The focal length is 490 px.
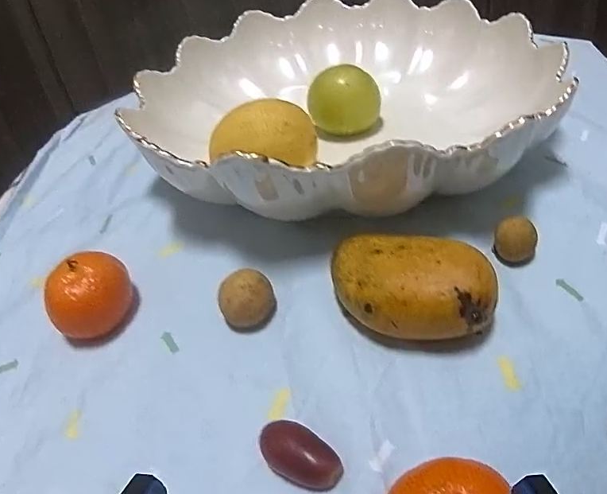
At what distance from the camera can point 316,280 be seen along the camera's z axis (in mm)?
235

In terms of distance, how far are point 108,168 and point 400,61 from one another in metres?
0.247

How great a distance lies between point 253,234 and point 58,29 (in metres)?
0.507

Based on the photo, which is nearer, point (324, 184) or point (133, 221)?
point (324, 184)

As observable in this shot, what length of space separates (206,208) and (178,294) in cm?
6.9

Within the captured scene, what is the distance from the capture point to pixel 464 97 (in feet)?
1.114

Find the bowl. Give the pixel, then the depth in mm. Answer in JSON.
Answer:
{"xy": [264, 189], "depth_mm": 214}

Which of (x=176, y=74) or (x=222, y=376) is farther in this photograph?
(x=176, y=74)

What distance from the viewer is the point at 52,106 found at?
624mm

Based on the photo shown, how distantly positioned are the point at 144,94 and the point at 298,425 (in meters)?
0.252

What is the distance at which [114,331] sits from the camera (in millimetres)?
234

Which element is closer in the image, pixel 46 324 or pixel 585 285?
pixel 585 285

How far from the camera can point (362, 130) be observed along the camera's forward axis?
313 millimetres

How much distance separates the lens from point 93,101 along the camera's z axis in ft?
2.078

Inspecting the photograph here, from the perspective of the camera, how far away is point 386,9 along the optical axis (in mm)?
384

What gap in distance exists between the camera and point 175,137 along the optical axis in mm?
313

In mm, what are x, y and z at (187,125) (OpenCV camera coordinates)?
(-82, -88, 335)

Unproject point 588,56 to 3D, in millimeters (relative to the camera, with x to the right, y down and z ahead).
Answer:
(261, -197, 386)
